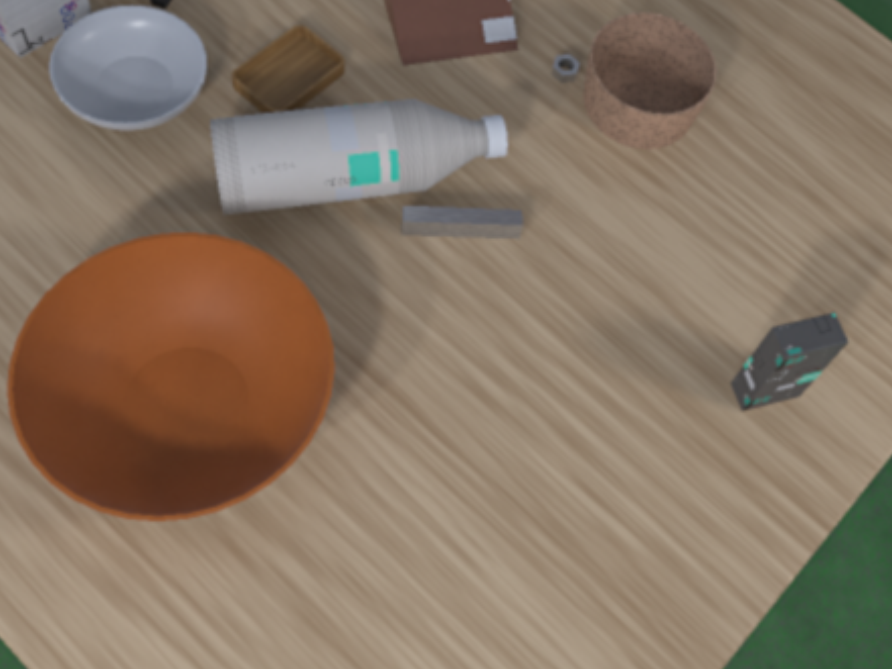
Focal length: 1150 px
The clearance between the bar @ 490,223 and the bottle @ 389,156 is 1.0 cm.
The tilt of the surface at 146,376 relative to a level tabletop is 1 deg.
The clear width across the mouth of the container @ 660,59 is 9.4 cm.
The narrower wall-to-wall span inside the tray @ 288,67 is 4.7 cm.
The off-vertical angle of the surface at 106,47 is 59 deg.
